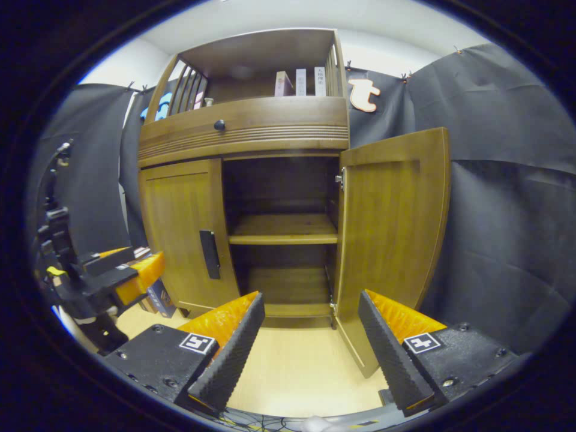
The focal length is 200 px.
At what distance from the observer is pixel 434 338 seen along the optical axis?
0.176 ft

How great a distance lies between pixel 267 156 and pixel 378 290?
390mm

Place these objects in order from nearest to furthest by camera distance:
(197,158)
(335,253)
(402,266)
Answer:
(402,266)
(197,158)
(335,253)

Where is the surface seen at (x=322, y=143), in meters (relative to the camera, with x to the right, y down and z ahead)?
(0.075, -0.190, 0.408)

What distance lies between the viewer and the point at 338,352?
1.440 ft

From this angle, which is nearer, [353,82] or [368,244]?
[368,244]

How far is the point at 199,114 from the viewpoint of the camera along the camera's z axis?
15.56 inches

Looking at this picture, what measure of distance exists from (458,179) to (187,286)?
1.20 meters

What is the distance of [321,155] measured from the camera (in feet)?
1.40

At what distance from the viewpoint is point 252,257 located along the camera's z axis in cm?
91.1

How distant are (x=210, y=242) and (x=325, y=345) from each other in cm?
50.4

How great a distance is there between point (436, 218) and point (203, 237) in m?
0.46

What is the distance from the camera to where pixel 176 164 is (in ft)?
1.40

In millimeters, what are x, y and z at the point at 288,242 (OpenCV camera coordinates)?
(2, 77, 485)

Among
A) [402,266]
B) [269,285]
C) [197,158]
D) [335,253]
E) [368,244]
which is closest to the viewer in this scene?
[402,266]

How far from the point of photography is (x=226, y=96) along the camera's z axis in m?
0.73

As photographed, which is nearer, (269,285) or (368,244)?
(368,244)

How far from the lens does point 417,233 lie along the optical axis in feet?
0.60

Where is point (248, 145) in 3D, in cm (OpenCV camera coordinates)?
(-9.6, -18.4, 41.1)

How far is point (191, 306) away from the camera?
54.1 centimetres

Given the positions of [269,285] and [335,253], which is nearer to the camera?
[335,253]

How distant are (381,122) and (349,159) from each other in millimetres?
843

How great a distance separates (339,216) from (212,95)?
0.89 m
